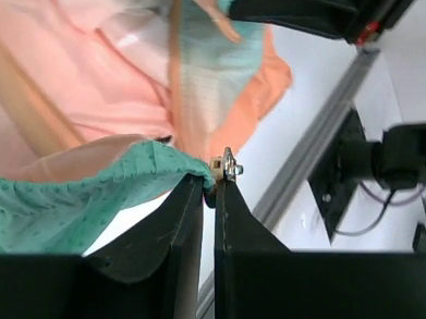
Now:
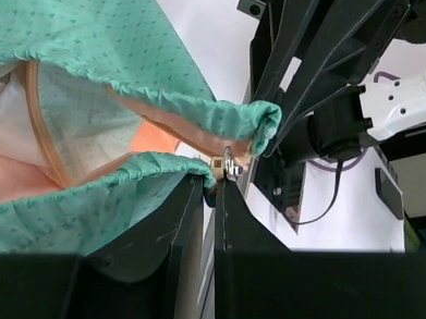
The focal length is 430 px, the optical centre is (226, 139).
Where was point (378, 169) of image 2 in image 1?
[421, 225]
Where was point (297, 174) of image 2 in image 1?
[349, 190]
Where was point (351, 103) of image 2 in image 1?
[419, 139]
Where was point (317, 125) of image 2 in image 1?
[382, 150]
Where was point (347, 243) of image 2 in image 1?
hidden
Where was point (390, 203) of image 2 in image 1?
hidden
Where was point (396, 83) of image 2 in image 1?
out of view
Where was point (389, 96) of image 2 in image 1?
out of view
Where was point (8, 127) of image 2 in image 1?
[147, 47]
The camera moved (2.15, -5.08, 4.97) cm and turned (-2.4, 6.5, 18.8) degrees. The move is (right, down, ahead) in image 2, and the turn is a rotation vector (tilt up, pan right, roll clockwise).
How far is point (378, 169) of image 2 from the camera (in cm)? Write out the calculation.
In image 1: (421, 225)
Lens distortion: small
With the camera's turn undone = (421, 225) rotated by (2.4, -6.5, -18.8) degrees = (378, 147)
Parallax in y = 147 - 169 = -22 px
Pixels from centre = 147 - 139 = 8 px
Depth = (focal length * move down - pixels from centre * move ahead) / parallax = (430 * (-5.08) - 8 * 4.97) / (-22) = (-2184.4 - 39.76) / (-22) = -2224.16 / (-22) = 101.1 cm
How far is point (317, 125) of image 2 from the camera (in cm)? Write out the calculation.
In image 1: (382, 150)
Lens distortion: small
With the camera's turn undone = (382, 150) rotated by (2.4, -6.5, -18.8) degrees = (322, 91)
Parallax in y = 91 - 125 = -34 px
Pixels from centre = 91 - 139 = -48 px
Depth = (focal length * move down - pixels from centre * move ahead) / parallax = (430 * (-5.08) - (-48) * 4.97) / (-34) = (-2184.4 - (-238.56)) / (-34) = -1945.84 / (-34) = 57.2 cm
